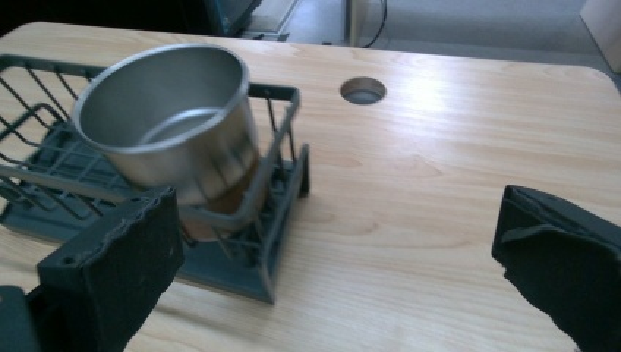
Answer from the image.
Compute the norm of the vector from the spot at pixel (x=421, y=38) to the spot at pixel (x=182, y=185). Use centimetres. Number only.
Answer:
172.1
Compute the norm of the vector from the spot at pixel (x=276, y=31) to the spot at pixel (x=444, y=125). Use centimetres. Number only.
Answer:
160.0
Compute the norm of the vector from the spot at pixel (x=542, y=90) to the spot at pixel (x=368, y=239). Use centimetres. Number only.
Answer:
25.6
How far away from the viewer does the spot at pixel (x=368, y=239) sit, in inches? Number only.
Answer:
9.1
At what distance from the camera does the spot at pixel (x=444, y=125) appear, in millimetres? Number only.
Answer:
302
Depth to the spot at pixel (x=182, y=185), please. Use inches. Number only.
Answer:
5.3
